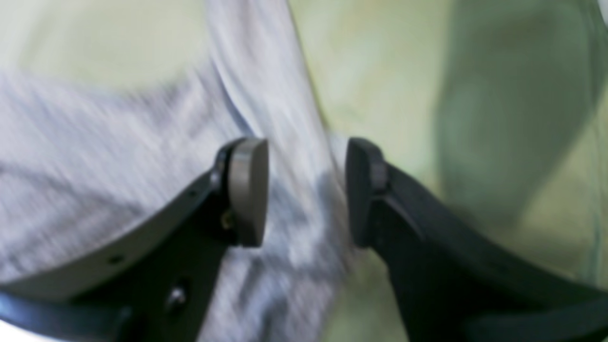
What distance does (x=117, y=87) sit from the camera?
20.0cm

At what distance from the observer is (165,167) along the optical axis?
0.189 meters

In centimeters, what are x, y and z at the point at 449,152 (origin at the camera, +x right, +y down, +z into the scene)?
(11.0, -1.4, 20.1)

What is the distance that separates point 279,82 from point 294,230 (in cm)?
11.6

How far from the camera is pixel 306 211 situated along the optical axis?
0.181m

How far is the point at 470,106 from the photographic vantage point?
0.208 meters

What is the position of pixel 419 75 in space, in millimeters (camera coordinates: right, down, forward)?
(92, -78, 212)

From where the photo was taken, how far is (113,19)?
214 millimetres

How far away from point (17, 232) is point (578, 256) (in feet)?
1.331

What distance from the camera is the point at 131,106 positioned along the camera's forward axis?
199 millimetres

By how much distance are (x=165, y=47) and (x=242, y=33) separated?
63 mm

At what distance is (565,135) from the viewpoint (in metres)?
0.206

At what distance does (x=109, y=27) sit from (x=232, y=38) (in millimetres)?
102

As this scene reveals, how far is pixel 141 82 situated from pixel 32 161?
97 mm

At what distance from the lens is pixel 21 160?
191mm

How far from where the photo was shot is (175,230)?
0.066 meters

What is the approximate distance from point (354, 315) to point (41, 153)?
0.256 meters

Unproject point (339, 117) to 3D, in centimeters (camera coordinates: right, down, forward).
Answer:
(2.6, -4.3, 20.4)
